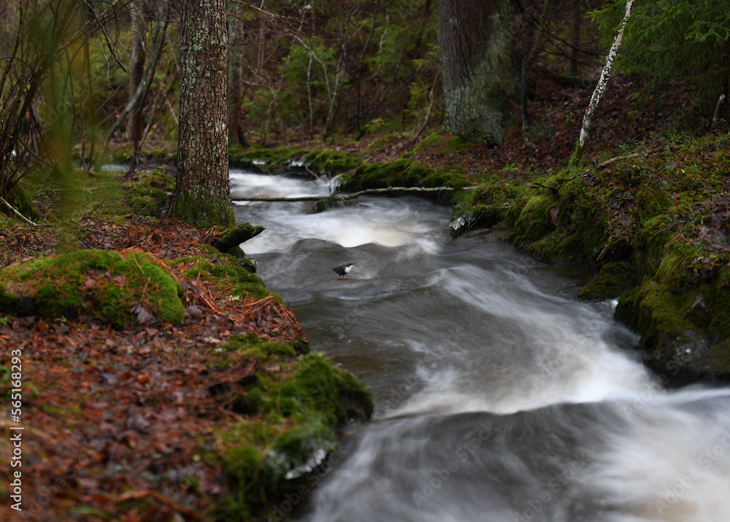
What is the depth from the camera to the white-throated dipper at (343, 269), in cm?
750.8
